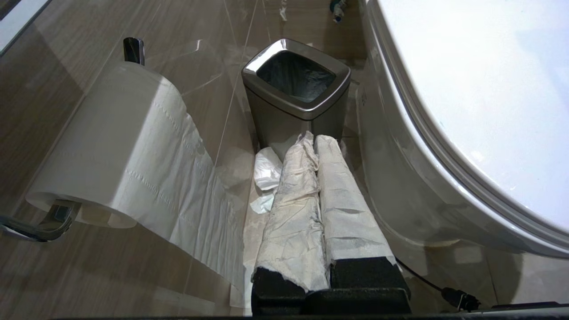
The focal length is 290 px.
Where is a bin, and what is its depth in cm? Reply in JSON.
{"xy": [295, 78], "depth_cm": 75.1}
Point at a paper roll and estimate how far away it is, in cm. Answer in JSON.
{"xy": [129, 165], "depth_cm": 18.3}
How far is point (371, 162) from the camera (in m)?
0.783
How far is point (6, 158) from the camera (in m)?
0.192
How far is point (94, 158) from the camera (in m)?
0.174
